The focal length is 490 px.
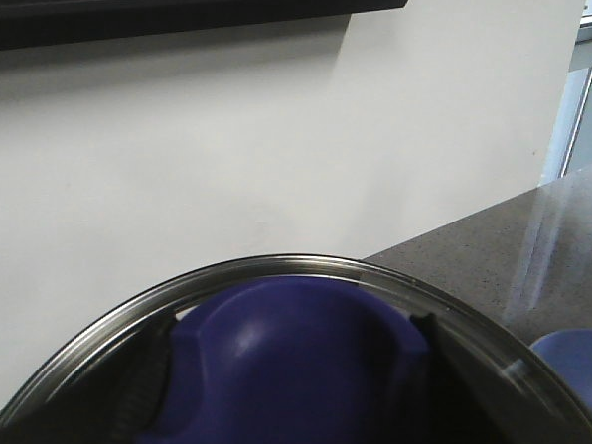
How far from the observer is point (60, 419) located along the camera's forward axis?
2.74 inches

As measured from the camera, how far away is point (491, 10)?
0.533m

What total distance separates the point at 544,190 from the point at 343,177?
0.411m

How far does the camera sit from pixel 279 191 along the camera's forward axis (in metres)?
0.482

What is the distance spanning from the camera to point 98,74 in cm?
34.0

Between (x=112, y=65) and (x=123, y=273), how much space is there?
17.6 centimetres

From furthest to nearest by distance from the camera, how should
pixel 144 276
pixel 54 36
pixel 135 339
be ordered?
pixel 144 276
pixel 54 36
pixel 135 339

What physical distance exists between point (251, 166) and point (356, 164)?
13.0cm

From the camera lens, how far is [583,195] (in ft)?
2.461

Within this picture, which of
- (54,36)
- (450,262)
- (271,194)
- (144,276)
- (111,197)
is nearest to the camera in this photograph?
(54,36)

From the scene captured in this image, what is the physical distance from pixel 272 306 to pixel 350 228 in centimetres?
46.8

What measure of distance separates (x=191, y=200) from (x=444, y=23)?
31.6 cm

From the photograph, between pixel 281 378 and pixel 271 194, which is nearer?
pixel 281 378

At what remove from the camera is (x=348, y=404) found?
9.9 centimetres

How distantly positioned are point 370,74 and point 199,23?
0.223m

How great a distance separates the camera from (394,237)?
627 mm

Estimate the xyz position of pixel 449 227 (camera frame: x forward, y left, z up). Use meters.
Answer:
(0.672, -0.210, -0.008)

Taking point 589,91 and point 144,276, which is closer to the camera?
point 144,276

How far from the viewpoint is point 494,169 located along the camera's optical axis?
681 millimetres

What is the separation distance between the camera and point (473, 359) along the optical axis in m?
0.091

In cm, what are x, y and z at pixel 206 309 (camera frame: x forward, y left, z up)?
(10.3, 1.9, -1.8)

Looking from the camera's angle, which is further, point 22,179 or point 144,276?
point 144,276

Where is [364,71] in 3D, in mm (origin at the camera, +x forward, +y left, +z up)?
(473, -66, 147)
